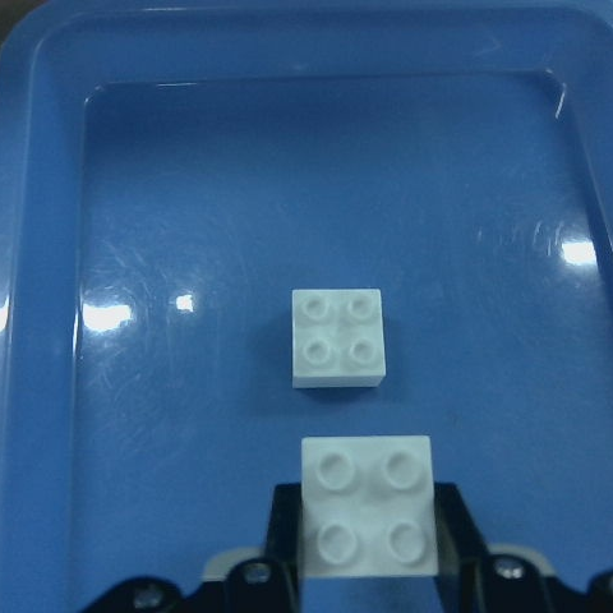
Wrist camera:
<question>How wide is the block seen at (368, 517), so I know how far to open the claw?</question>
<answer>3.1 cm</answer>
<question>Where along the depth axis is the large shallow blue plastic tray, counting from the camera?</question>
<answer>25.7 cm</answer>
<question>What's the camera depth reading for the block seen at (368, 517)?</question>
<answer>13.9 cm</answer>
